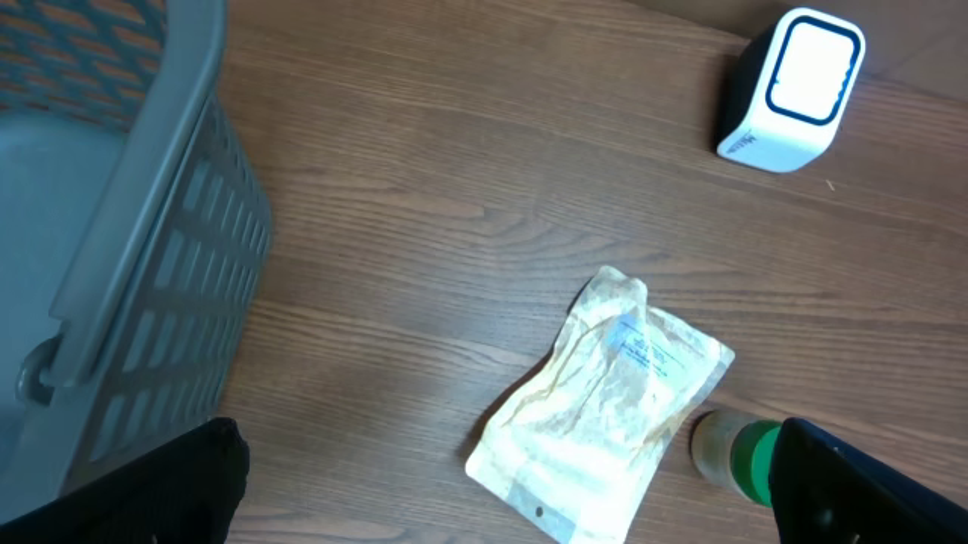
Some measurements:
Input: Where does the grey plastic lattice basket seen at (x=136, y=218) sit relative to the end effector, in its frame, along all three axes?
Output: 0.114 meters left; 0.018 meters up; 0.080 meters forward
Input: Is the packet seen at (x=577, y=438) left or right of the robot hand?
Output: Right
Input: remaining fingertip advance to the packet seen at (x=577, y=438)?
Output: Around 0.240 meters
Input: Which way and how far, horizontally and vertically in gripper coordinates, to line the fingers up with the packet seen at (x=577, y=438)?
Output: 0.076 meters right; 0.235 meters down
